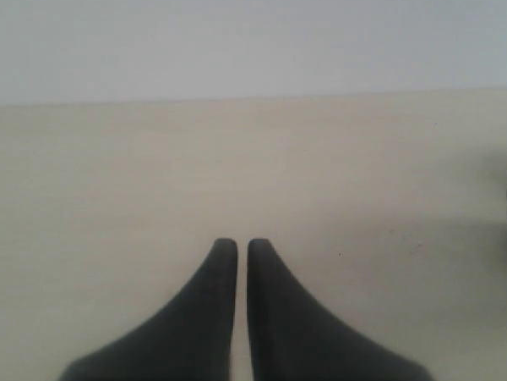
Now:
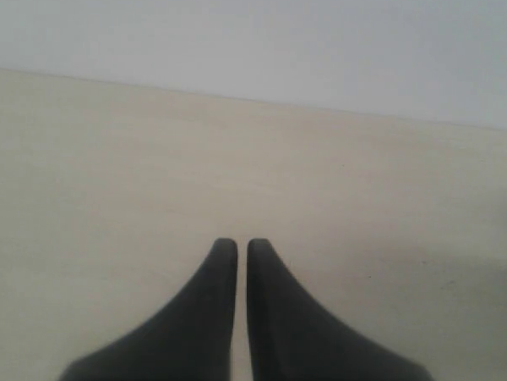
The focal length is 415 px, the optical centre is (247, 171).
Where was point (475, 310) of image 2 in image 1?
[445, 270]
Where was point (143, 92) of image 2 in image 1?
[96, 111]
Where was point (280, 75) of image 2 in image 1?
[232, 72]
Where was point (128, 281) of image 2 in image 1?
[100, 303]
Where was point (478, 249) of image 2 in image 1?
[442, 210]
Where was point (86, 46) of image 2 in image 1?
[30, 73]
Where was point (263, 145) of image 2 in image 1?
[223, 144]
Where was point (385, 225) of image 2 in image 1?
[351, 203]
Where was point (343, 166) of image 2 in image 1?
[305, 152]
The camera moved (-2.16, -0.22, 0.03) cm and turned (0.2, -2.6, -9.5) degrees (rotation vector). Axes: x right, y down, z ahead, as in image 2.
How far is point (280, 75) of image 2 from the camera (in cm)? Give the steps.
Same point in image 1: (232, 72)
Lens distortion: small
Without the rotation = (232, 72) rotated by (-0.2, 2.6, 9.5) degrees = (267, 74)
Disparity in x = 267 - 280 = -13 px
Pixels from centre = 267 - 247 = 20 px
Depth = (focal length * move right - pixels from centre * move ahead) / disparity = (415 * (-2.16) - 20 * 0.03) / (-13) = (-896.4 - 0.6) / (-13) = -897 / (-13) = 69.0 cm
